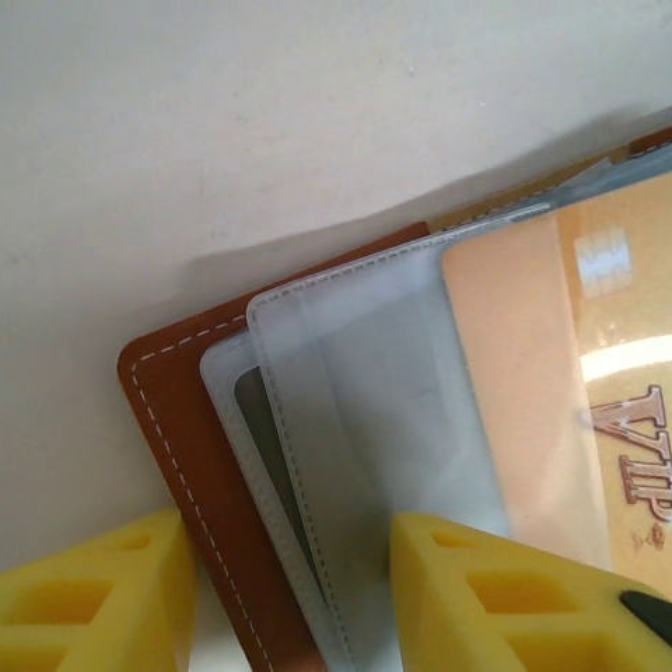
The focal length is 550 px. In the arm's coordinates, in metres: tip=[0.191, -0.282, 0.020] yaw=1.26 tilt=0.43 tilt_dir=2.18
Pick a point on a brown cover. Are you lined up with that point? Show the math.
Brown cover: pixel (185, 420)
Spot straight below the gripper: (294, 540)
Offset right in the picture ≈ -0.018 m
Offset up in the picture ≈ 0.023 m
Picture right, in the arm's axes = (cos(yaw), sin(yaw)) = (cos(1.26), sin(1.26)) = (0.306, 0.952)
Picture up, in the arm's axes = (-sin(yaw), cos(yaw)) = (-0.952, 0.306)
Move = offset right * picture right + offset up * picture up = -0.018 * (0.306, 0.952) + 0.023 * (-0.952, 0.306) = (-0.027, -0.010) m
New position = tip + move = (0.191, -0.282) + (-0.027, -0.010) = (0.164, -0.292) m
Length of the move = sqrt((-0.027)^2 + (-0.010)^2) = 0.029 m
Lined up (within 0.02 m)? 0.029 >= 0.02, so no
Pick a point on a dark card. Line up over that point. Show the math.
Dark card: pixel (255, 420)
Spot straight below the gripper: (294, 540)
Offset right in the picture ≈ -0.007 m
Offset up in the picture ≈ 0.023 m
Picture right, in the arm's axes = (cos(yaw), sin(yaw)) = (cos(1.26), sin(1.26)) = (0.306, 0.952)
Picture up, in the arm's axes = (-sin(yaw), cos(yaw)) = (-0.952, 0.306)
Move = offset right * picture right + offset up * picture up = -0.007 * (0.306, 0.952) + 0.023 * (-0.952, 0.306) = (-0.024, 0.000) m
New position = tip + move = (0.191, -0.282) + (-0.024, 0.000) = (0.167, -0.282) m
Length of the move = sqrt((-0.024)^2 + 0.000^2) = 0.024 m
Already lined up (within 0.02 m)? 0.024 >= 0.02, so no
